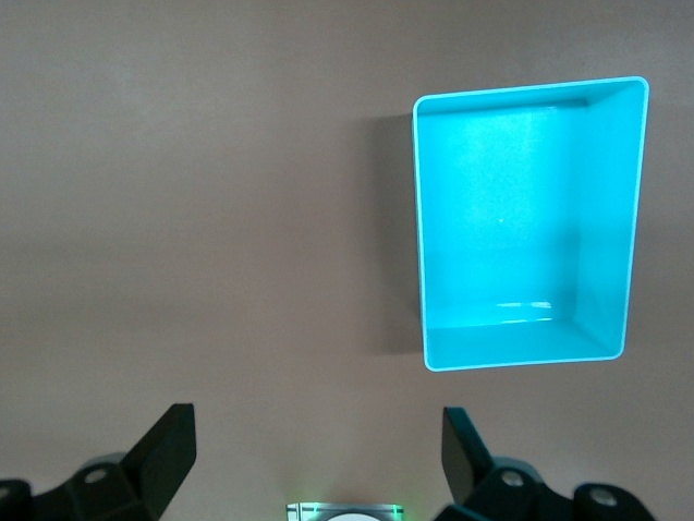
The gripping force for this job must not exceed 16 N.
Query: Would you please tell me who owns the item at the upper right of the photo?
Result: I'm sorry, but I can't tell who owns it from the photo.
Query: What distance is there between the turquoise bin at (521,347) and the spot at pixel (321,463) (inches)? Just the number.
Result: 14.6
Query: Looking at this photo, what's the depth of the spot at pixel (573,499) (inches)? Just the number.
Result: 3.8
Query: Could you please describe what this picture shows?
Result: The picture shows an empty bright blue rectangular bin on a plain greyish-brown surface, with two black gripper fingers at the bottom edge.
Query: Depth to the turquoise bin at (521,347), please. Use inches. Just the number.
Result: 21.3
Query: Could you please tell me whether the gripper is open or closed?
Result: The gripper is open, with its two fingers spread well apart.
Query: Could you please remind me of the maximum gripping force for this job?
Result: The maximum gripping force for this job is 16 N.
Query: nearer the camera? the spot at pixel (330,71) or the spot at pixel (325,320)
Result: spot at pixel (330,71)
